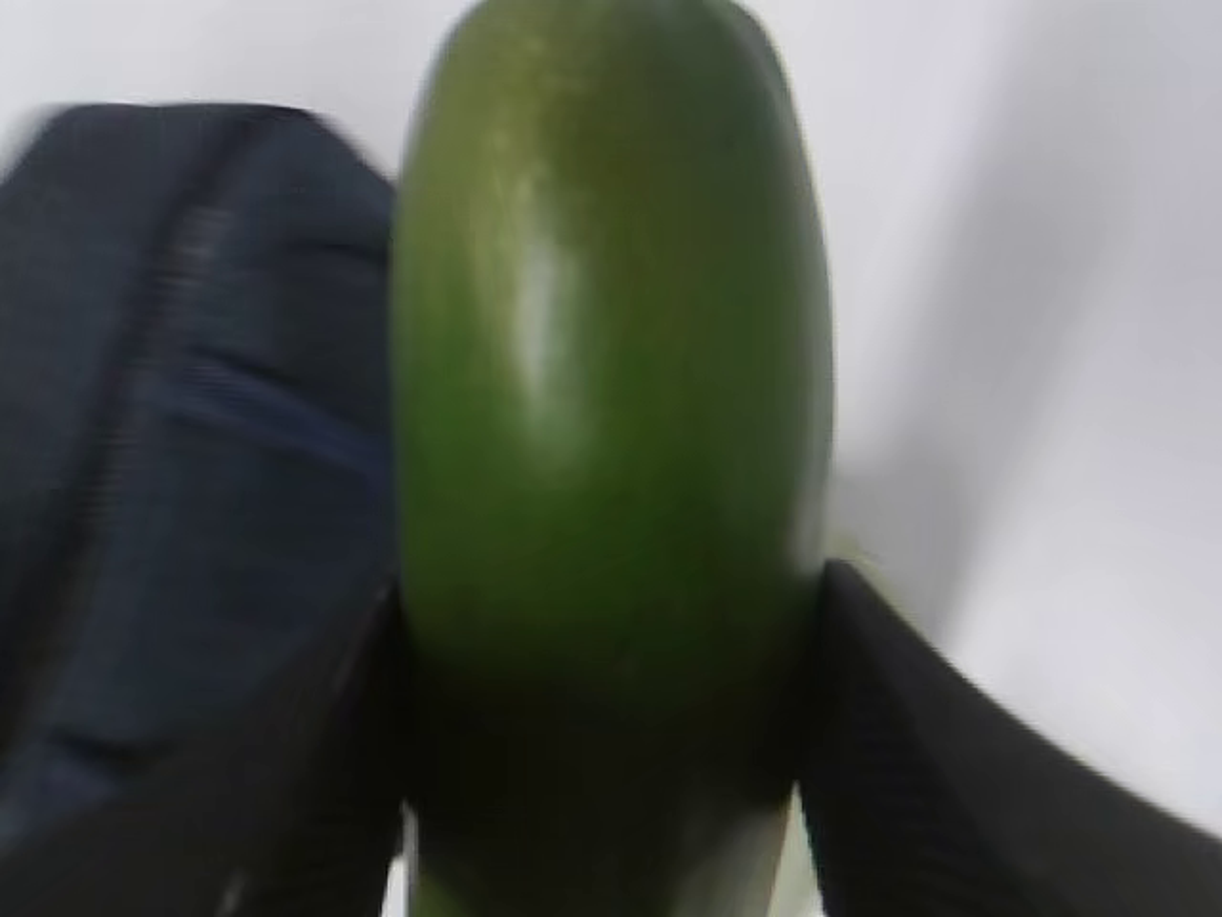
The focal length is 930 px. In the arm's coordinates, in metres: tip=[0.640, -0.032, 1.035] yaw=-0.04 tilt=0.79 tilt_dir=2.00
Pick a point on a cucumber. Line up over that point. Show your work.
Cucumber: at (613, 329)
Spot straight below the gripper: (606, 620)
Gap right in the image ≈ 0.020 m
Gap up in the image ≈ 0.021 m
Image right, in the arm's axes = (cos(yaw), sin(yaw)) = (cos(-0.04), sin(-0.04)) = (0.999, -0.040)
Image up, in the arm's axes = (-sin(yaw), cos(yaw)) = (0.040, 0.999)
Move = gap right * image right + gap up * image up = 0.020 * (0.999, -0.040) + 0.021 * (0.040, 0.999) = (0.021, 0.020) m
Goal = tip + move = (0.640, -0.032) + (0.021, 0.020) = (0.661, -0.012) m
Distance to move = sqrt(0.021^2 + 0.020^2) = 0.029 m
Lined up already (within 0.02 m)? 0.029 >= 0.02, so no
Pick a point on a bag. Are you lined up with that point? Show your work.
Bag: at (197, 507)
Spot straight below the gripper: (606, 620)
Gap right in the image ≈ -0.177 m
Gap up in the image ≈ 0.043 m
Image right, in the arm's axes = (cos(yaw), sin(yaw)) = (cos(-0.04), sin(-0.04)) = (0.999, -0.040)
Image up, in the arm's axes = (-sin(yaw), cos(yaw)) = (0.040, 0.999)
Move = gap right * image right + gap up * image up = -0.177 * (0.999, -0.040) + 0.043 * (0.040, 0.999) = (-0.175, 0.050) m
Goal = tip + move = (0.640, -0.032) + (-0.175, 0.050) = (0.465, 0.018) m
Distance to move = sqrt((-0.175)^2 + 0.050^2) = 0.182 m
Lined up (within 0.02 m)? 0.182 >= 0.02, so no
